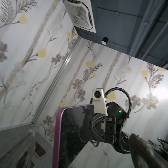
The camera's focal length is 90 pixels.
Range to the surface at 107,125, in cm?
26.4 cm.
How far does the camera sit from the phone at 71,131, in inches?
5.1 in.
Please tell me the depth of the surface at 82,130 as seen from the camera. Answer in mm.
164 mm.
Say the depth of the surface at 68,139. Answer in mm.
121 mm.
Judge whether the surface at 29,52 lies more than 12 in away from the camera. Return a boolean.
True
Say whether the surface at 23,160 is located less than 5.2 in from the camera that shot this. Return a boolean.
True
